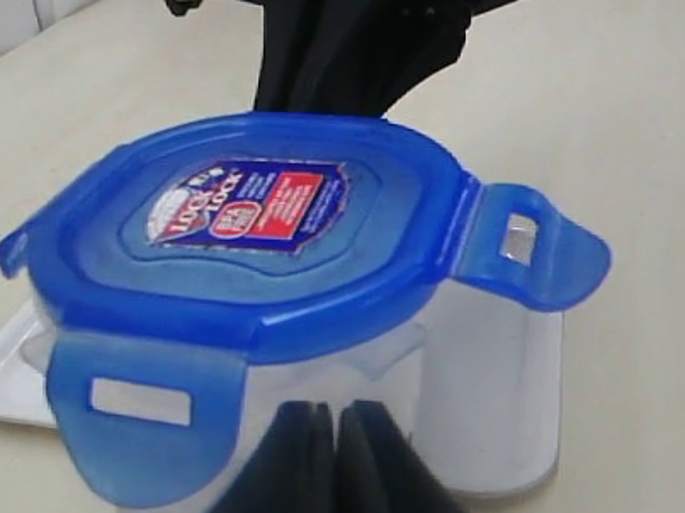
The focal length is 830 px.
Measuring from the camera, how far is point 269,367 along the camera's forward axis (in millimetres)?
144

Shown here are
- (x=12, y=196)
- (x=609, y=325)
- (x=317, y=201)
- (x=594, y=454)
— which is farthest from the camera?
(x=12, y=196)

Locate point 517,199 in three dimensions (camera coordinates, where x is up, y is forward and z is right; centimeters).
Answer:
(1.1, 16.7, 3.5)

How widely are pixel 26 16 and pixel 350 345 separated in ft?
2.524

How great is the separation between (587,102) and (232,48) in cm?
31.4

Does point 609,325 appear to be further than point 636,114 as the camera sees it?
No

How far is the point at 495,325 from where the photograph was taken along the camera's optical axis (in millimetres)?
399

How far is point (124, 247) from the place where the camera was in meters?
0.164

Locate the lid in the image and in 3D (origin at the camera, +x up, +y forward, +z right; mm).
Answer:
(264,223), at (7, 167, -16)

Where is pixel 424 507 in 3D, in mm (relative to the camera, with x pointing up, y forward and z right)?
(-26, 87, 9)

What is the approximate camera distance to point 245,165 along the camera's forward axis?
0.610 feet

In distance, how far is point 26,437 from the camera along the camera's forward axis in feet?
1.164

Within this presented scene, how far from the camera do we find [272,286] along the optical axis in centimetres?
14.9

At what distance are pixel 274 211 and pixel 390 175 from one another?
26 millimetres

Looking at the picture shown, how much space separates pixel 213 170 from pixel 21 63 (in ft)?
2.031

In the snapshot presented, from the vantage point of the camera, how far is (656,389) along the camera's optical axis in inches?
14.31

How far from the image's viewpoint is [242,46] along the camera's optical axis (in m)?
0.751

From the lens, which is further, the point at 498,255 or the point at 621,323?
the point at 621,323
